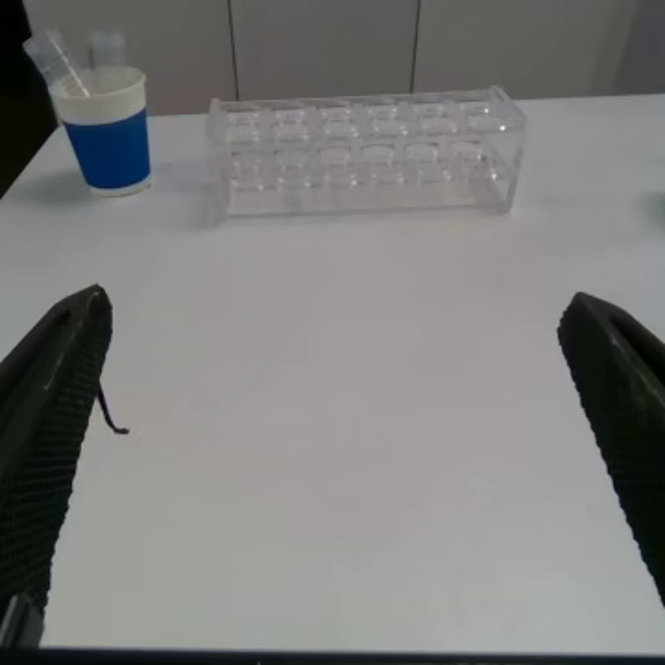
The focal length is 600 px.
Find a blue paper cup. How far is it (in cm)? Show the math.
Location: (102, 119)
Edges: (97, 69), (105, 194)
Span in pixels = sqrt((105 - 97)**2 + (194 - 69)**2) = 125 px
Real span ~ 10.5 cm
Distance from the camera = focal length * real span / span in pixels = 600 * 10.5 / 125 = 50.4 cm
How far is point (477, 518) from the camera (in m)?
0.274
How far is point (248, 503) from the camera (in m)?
0.286
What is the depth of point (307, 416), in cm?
32.5
